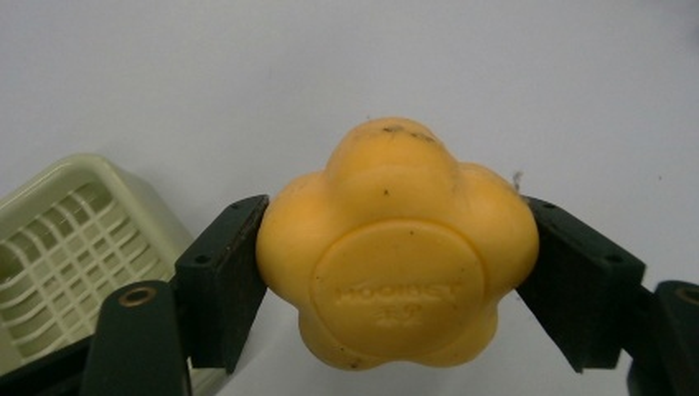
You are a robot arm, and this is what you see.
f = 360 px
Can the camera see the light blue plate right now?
No.
